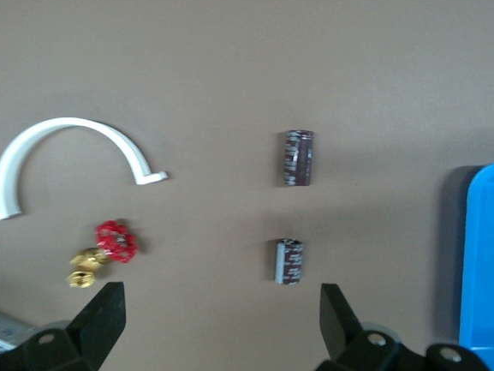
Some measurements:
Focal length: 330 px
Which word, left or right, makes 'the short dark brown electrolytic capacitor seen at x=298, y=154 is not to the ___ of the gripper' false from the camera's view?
Right.

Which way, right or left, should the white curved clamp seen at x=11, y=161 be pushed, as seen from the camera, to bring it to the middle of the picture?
Right.

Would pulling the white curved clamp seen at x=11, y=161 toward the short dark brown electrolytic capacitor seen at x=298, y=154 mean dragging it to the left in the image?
No.

